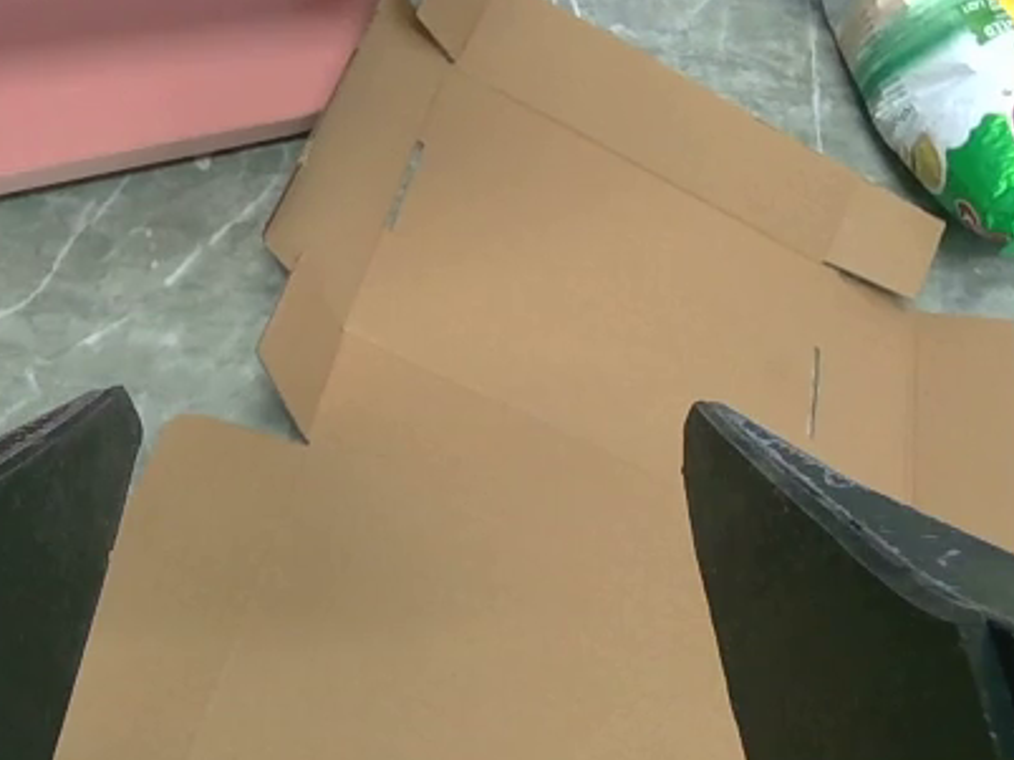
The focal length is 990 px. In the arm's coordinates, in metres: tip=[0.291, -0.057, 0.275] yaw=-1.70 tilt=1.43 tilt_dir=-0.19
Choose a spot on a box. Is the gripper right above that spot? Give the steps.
Box: pixel (404, 647)
Where the gripper would land: (149, 682)
Gap right in the picture ≈ 0.098 m
Gap up in the picture ≈ 0.022 m
Picture right, in the arm's axes = (cos(yaw), sin(yaw)) = (cos(-1.70), sin(-1.70)) = (-0.129, -0.992)
Picture up, in the arm's axes = (-sin(yaw), cos(yaw)) = (0.992, -0.129)
Move = gap right × picture right + gap up × picture up = 0.098 × (-0.129, -0.992) + 0.022 × (0.992, -0.129) = (0.009, -0.100) m
Target = tip + move = (0.291, -0.057) + (0.009, -0.100) = (0.300, -0.157) m
Length of the move = √(0.009² + (-0.100)²) = 0.100 m
Lined up (within 0.02 m)? 0.100 ≥ 0.02, so no
